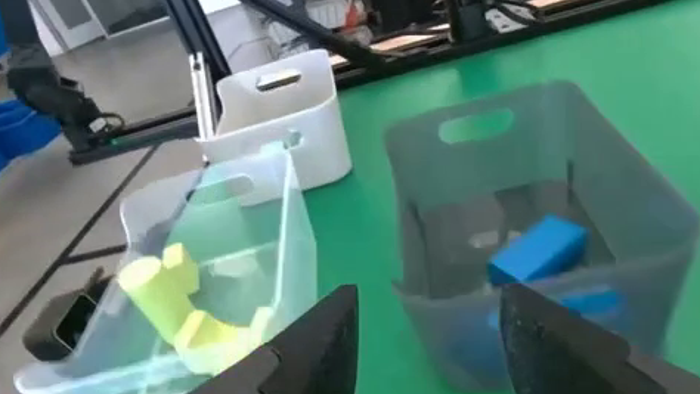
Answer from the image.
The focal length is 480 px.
Quick one: how much further out is point (68, 22) than point (489, 24)?
A) 6.80 metres B) 18.86 metres C) 11.33 metres D) 4.09 metres
D
Please tell me the depth of point (380, 359) as seen from the camera.
A) 0.59 metres B) 0.28 metres
B
What is the depth value of point (480, 61)?
A) 0.35 metres B) 0.61 metres C) 1.07 metres D) 1.89 metres
B
I'd like the distance from the camera to point (9, 140).
A) 5.94 metres B) 3.18 metres
B
Find the depth of point (687, 306).
A) 0.24 metres B) 0.17 metres
A
